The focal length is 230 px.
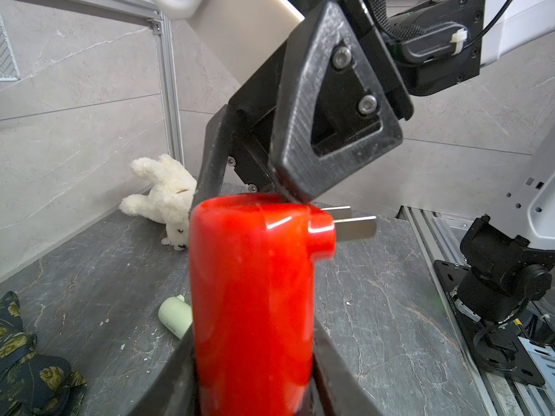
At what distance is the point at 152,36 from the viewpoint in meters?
0.601

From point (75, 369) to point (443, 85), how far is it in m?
0.476

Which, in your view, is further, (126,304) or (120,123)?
(120,123)

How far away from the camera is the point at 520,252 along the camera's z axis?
33.6 cm

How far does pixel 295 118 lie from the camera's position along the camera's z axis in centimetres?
7.3

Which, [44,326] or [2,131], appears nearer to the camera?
[44,326]

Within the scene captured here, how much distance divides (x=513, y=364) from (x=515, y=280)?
0.342ft

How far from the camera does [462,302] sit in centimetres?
42.3

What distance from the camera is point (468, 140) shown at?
61.5cm

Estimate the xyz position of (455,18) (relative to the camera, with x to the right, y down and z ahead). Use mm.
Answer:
(124, -125, 172)

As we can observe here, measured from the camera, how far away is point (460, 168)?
646mm

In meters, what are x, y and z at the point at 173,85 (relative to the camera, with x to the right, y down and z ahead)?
(-0.326, -0.359, 0.684)

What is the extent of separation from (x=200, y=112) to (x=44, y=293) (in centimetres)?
57.0

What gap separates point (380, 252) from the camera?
1.752 ft

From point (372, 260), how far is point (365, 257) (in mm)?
14

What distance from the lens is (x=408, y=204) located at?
28.24 inches

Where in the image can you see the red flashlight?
(249, 288)

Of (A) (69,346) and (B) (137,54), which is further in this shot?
(B) (137,54)
